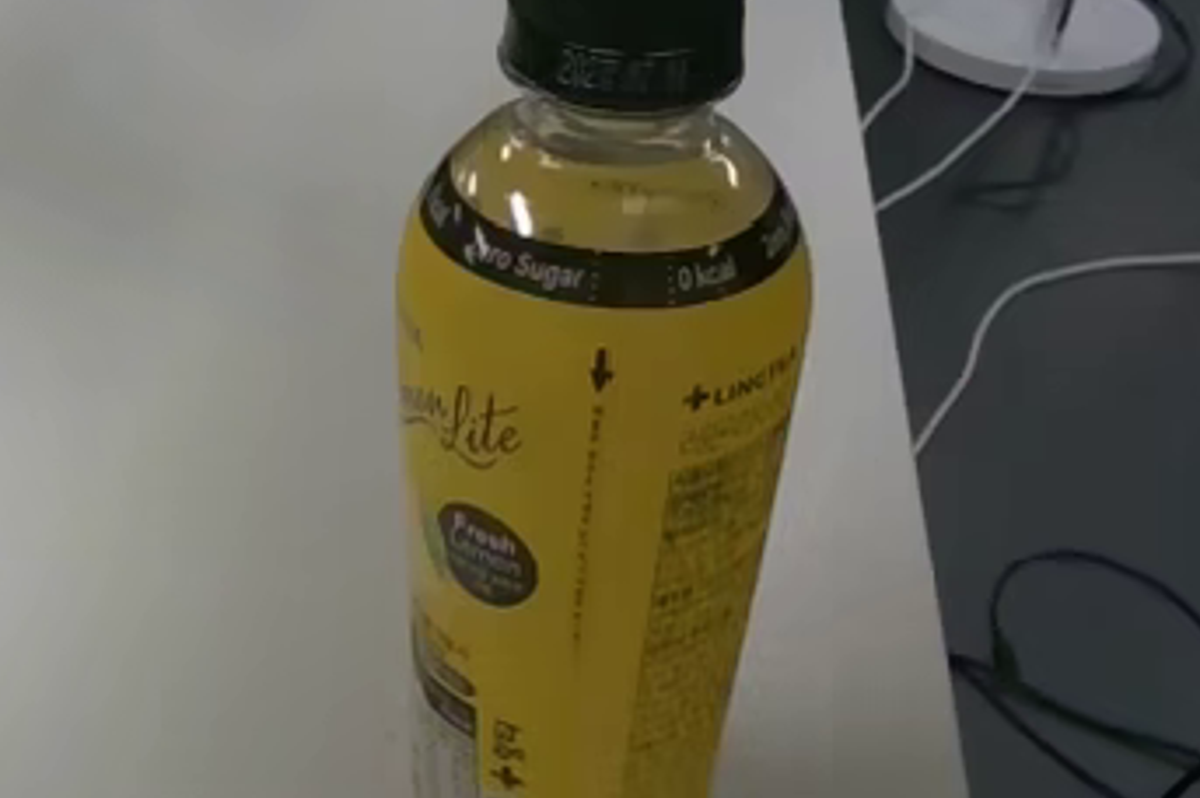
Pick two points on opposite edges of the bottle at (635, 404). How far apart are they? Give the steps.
Real span ≈ 5.9 cm
Edge pixels: (400, 404), (792, 404)
Span in pixels = 792 − 400 = 392 px
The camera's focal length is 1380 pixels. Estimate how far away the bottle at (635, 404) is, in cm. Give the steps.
Distance from the camera = focal length × real span / span in pixels = 1380 × 5.9 / 392 = 20.8 cm
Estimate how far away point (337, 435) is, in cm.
41.2
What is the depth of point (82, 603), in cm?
36.1
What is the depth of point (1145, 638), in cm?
136.9
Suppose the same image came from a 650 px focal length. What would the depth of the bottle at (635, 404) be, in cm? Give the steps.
Distance from the camera = focal length × real span / span in pixels = 650 × 5.9 / 392 = 9.8 cm
